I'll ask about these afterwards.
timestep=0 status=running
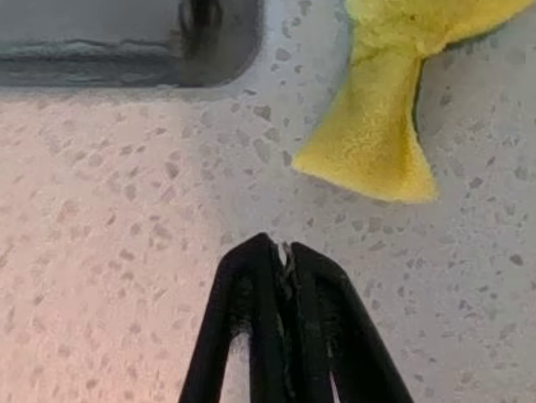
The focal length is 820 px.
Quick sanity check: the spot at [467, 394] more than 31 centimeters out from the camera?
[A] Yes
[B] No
B

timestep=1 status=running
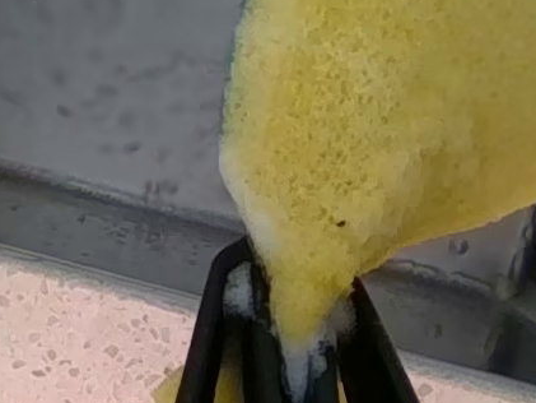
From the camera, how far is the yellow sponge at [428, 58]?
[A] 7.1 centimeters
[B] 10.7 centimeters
B

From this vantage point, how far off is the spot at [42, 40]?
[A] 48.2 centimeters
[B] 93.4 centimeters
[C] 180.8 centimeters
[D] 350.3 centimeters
A

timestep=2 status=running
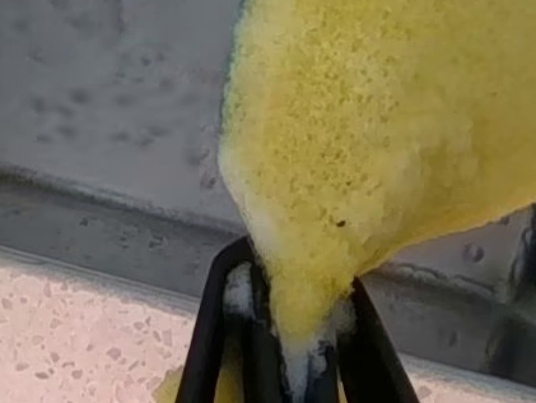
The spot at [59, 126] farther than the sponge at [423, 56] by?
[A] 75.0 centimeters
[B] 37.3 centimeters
B

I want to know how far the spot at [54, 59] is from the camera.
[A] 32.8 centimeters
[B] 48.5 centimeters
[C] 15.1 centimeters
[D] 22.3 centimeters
B

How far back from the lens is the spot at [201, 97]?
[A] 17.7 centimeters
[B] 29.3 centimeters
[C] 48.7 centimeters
C

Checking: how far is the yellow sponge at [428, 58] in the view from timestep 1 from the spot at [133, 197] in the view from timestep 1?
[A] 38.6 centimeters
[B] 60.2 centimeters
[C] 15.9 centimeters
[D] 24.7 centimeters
A

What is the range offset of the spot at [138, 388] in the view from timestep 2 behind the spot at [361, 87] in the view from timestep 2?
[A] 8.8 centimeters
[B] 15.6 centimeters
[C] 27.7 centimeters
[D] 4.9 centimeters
B

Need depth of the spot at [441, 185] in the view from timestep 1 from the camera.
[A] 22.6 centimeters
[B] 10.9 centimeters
B

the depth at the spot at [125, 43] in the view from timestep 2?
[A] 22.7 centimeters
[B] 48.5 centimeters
B

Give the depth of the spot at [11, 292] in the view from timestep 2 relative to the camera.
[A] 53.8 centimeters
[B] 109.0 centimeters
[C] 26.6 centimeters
C

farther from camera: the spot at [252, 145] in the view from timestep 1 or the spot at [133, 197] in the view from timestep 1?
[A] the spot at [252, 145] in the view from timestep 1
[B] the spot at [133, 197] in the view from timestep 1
B

